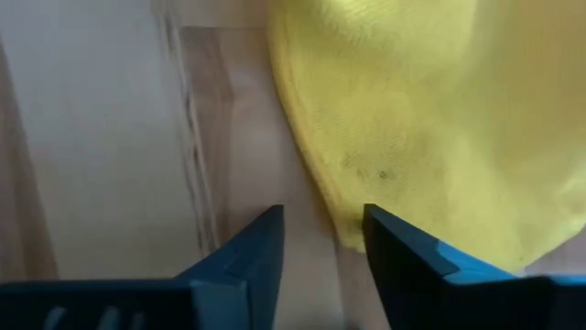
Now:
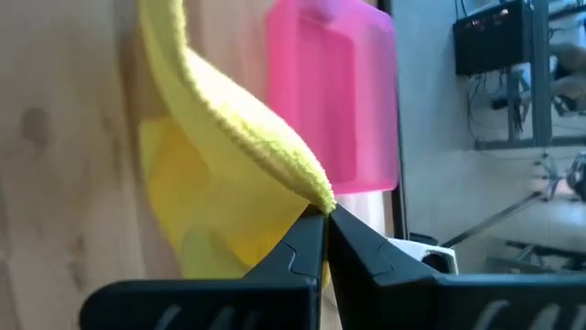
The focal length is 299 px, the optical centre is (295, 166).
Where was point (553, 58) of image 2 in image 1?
out of view
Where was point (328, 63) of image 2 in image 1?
out of view
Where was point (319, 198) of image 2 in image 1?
moved
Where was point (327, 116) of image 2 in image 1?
out of view
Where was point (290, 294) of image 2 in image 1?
on the gripper
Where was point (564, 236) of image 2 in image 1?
out of view
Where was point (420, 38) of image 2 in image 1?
out of view
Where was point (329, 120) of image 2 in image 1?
out of view
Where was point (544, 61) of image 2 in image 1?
out of view
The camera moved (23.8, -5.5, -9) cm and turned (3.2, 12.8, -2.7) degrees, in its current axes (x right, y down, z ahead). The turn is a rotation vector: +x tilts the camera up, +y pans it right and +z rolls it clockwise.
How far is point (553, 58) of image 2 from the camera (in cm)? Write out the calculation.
Match in image 1: out of view, so can't triangulate
Depth by eye ≈ 267.0 cm
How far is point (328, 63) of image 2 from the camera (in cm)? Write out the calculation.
Match in image 1: out of view, so can't triangulate
Depth by eye ≈ 45.6 cm
